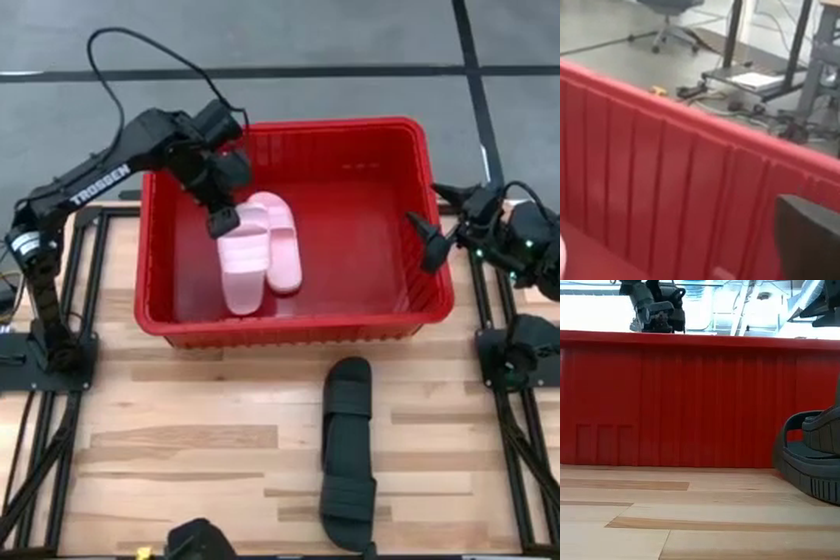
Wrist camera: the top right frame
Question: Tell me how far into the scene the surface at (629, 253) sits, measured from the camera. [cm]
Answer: 49.6

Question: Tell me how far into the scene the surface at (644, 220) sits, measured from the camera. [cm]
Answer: 45.7

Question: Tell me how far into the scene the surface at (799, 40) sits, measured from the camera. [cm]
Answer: 313.5

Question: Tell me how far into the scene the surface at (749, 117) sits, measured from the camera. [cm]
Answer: 307.4

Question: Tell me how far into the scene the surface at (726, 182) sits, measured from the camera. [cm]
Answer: 38.6

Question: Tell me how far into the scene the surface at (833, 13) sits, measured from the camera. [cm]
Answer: 278.1

